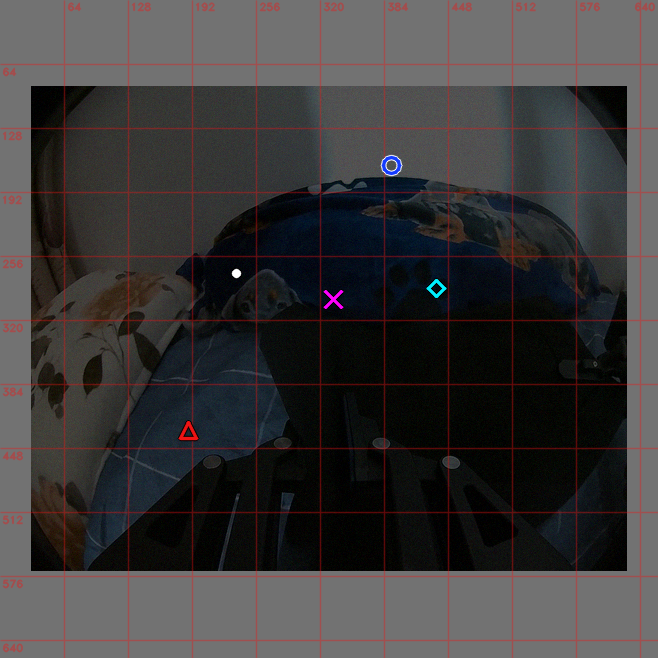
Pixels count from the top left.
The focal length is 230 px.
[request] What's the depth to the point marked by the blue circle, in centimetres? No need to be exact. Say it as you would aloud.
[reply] Twenty-nine centimetres.
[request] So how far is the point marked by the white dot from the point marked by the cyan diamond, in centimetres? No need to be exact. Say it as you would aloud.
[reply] Twenty-four centimetres.
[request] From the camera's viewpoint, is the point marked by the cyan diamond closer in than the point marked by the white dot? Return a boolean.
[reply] True
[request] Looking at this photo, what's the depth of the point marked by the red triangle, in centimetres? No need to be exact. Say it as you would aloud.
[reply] Eighteen centimetres.
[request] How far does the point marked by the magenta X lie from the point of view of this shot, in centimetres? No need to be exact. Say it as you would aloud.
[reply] Twenty-three centimetres.
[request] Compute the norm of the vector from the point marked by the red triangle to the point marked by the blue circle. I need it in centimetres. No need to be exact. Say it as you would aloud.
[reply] Forty-five centimetres.
